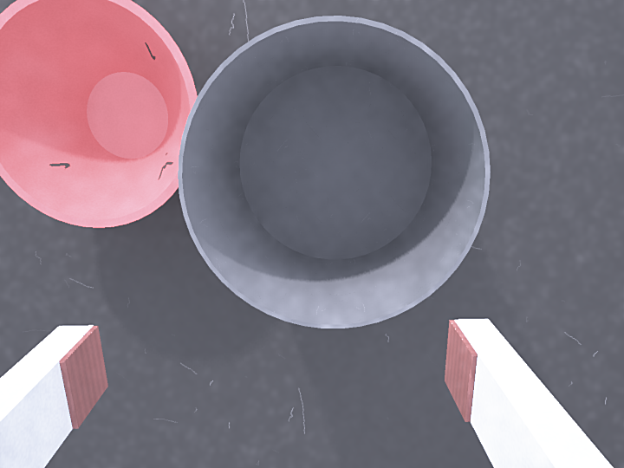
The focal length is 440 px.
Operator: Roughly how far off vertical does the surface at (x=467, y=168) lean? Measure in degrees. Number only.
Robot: 2
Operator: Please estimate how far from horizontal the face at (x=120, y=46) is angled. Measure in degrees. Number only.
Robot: 54
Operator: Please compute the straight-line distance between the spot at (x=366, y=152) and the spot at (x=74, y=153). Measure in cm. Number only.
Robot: 15.0
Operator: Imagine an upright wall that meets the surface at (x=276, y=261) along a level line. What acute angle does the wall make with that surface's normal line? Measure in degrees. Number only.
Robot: 87
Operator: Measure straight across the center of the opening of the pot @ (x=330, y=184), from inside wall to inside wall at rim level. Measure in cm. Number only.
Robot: 10.9
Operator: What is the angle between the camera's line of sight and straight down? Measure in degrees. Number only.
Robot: 14
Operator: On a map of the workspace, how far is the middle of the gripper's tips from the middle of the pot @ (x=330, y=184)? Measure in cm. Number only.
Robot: 4.3
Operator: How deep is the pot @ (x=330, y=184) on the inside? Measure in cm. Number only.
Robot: 7.8
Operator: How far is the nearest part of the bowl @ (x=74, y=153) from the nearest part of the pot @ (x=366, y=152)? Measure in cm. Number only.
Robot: 0.6
